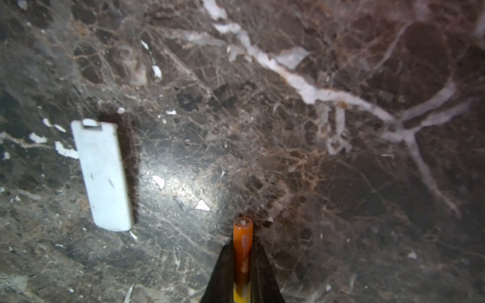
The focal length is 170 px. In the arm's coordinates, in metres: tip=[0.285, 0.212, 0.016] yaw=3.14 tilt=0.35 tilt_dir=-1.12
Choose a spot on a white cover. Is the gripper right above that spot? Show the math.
White cover: at (102, 173)
Spot straight below the gripper: (238, 254)
Offset right in the image ≈ -0.074 m
Offset up in the image ≈ 0.042 m
Image right, in the arm's axes = (cos(yaw), sin(yaw)) = (cos(3.14), sin(3.14)) = (-1.000, 0.002)
Image up, in the arm's axes = (-sin(yaw), cos(yaw)) = (-0.002, -1.000)
Move = offset right × image right + offset up × image up = -0.074 × (-1.000, 0.002) + 0.042 × (-0.002, -1.000) = (0.074, -0.042) m
Target = tip + move = (0.285, 0.212) + (0.074, -0.042) = (0.359, 0.170) m
Length of the move = √(0.074² + (-0.042)²) = 0.085 m
Lined up (within 0.02 m)? 0.085 ≥ 0.02, so no
